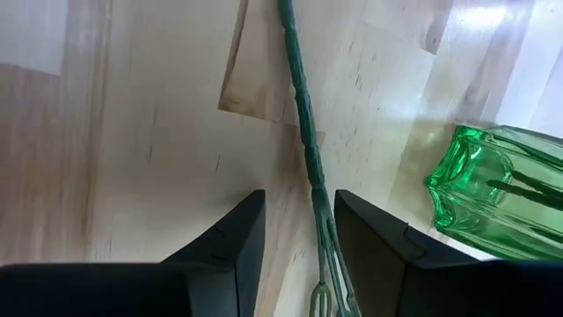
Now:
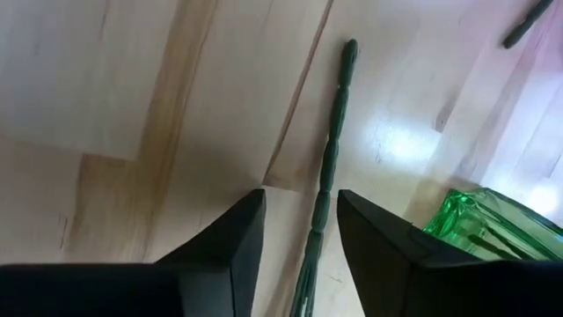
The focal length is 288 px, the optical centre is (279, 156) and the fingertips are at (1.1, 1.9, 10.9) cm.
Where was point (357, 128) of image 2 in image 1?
[327, 44]
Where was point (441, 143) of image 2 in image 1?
[436, 68]
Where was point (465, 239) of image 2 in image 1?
[484, 184]
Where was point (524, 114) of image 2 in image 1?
[540, 35]
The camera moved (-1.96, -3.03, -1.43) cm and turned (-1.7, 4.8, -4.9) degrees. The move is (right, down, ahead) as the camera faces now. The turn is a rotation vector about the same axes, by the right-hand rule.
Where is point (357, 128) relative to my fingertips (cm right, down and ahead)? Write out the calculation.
Match in image 1: (327, 44)
Lens distortion: small
Corrected for the turn = (327, 44) rotated by (1.7, -4.8, 4.9) degrees = (313, 39)
Parallax in y = 39 - 128 = -89 px
Pixels from centre = 39 - 156 = -117 px
Depth = (focal length * move down - pixels from centre * move ahead) / parallax = (288 * (-3.03) - (-117) * (-1.43)) / (-89) = (-872.64 - 167.31) / (-89) = -1039.95 / (-89) = 11.7 cm
Right of the camera = (x - centre x) * depth / focal length = (357 - 279) * 11.7 / 288 = 3.2 cm
Down from the camera = (y - centre y) * depth / focal length = (128 - 156) * 11.7 / 288 = -1.1 cm
From the fingertips = (right, down, depth) - fingertips = (3.2, -1.1, 11.7) - (1.1, 1.9, 10.9) = (2.1, -3.0, 0.8) cm
Between the fingers? no
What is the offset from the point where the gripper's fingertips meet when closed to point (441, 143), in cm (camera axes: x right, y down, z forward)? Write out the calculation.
Match in image 1: (436, 68)
Lens distortion: small
Corrected for the turn = (436, 68) rotated by (1.7, -4.8, 4.9) degrees = (414, 75)
Parallax in y = 75 - 143 = -68 px
Pixels from centre = 75 - 156 = -81 px
Depth = (focal length * move down - pixels from centre * move ahead) / parallax = (288 * (-3.03) - (-81) * (-1.43)) / (-68) = (-872.64 - 115.83) / (-68) = -988.47 / (-68) = 14.5 cm
Right of the camera = (x - centre x) * depth / focal length = (441 - 279) * 14.5 / 288 = 8.2 cm
Down from the camera = (y - centre y) * depth / focal length = (143 - 156) * 14.5 / 288 = -0.7 cm
From the fingertips = (right, down, depth) - fingertips = (8.2, -0.7, 14.5) - (1.1, 1.9, 10.9) = (7.1, -2.6, 3.6) cm
Between the fingers? no
